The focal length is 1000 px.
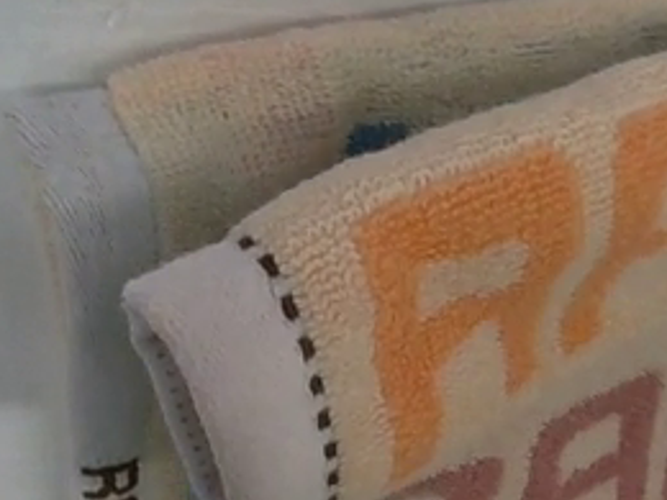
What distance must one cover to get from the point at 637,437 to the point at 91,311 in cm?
10.9

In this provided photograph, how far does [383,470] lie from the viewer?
152 millimetres

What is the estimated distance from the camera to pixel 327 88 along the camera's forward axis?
0.528 feet

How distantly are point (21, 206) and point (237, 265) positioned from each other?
46mm

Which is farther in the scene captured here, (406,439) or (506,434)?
(506,434)

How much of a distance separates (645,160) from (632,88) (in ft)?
0.036

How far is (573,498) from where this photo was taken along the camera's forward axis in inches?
7.72

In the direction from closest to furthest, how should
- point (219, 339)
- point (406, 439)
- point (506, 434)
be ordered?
point (219, 339) → point (406, 439) → point (506, 434)

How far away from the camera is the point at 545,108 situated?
5.92 inches

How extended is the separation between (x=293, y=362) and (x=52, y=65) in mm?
59

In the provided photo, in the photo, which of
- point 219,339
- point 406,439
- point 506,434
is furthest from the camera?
point 506,434

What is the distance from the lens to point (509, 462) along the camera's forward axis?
18.2 cm

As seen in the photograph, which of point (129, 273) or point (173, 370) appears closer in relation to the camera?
point (173, 370)

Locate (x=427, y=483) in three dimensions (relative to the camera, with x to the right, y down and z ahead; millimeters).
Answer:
(17, 41, 174)

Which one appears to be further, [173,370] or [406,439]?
[406,439]

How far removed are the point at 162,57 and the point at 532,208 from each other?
60 millimetres

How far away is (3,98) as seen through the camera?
0.505 ft

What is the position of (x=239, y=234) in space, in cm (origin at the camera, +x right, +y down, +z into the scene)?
(-1.3, -0.2, 13.8)

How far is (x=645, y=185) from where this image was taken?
6.19 inches

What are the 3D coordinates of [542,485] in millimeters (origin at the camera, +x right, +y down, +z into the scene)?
(41, 46, 191)

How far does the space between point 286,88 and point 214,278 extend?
1.53 inches

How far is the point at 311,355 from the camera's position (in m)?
0.138

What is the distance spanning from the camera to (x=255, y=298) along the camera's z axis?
0.440 ft
